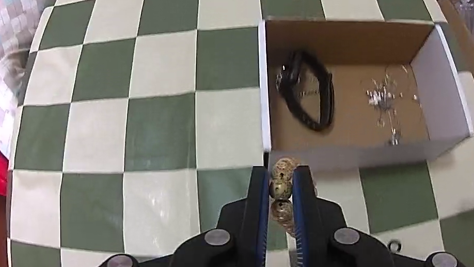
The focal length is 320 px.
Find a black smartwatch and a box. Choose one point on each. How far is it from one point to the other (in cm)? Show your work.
Black smartwatch: pixel (288, 75), depth ≈ 30.2 cm
Box: pixel (357, 52), depth ≈ 32.8 cm
Difference across the image ≈ 7.9 cm
Depth difference = 32.8 - 30.2 = 2.6 cm
Total distance = √(difference across the image² + depth difference²) = √(7.9² + 2.6²) = 8.3 cm
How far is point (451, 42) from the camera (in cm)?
37.7
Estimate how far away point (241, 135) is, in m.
0.304
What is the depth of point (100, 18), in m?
0.362
